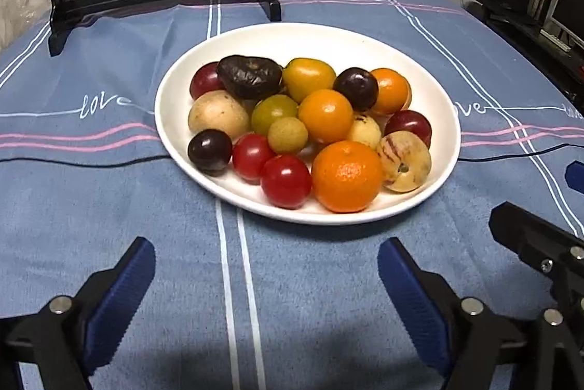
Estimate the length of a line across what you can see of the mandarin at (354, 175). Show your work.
Actual size ≈ 4.6 cm
Edges: (310, 179), (384, 173)
Size in the image = √((384 − 310)² + (179 − 173)²) = 74 px
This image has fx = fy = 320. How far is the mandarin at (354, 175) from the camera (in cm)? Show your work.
Distance from the camera = focal length × actual size ÷ size in the image = 320 × 4.6 ÷ 74 = 19.9 cm
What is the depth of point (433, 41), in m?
0.395
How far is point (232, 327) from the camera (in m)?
0.155
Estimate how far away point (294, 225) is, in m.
0.201
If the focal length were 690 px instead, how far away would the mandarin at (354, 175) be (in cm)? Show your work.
Distance from the camera = focal length × actual size ÷ size in the image = 690 × 4.6 ÷ 74 = 42.9 cm
